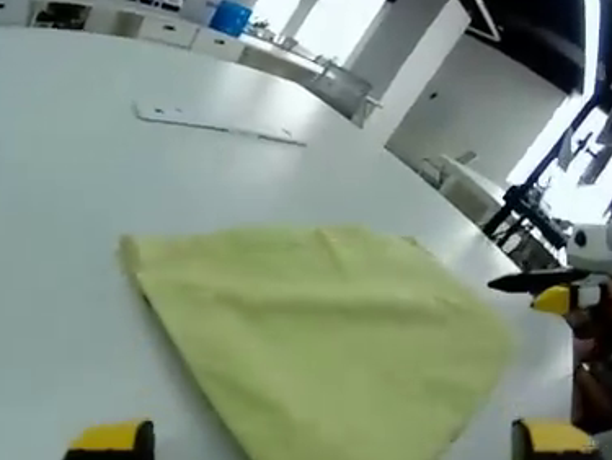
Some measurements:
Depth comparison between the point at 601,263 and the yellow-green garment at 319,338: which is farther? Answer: point at 601,263
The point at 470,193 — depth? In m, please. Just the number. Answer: 2.500
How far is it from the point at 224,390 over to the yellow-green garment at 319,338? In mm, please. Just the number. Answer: 80
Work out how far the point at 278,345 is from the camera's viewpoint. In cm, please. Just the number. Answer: 19.4
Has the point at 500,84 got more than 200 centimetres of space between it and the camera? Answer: yes
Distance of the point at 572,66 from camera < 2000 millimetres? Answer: no
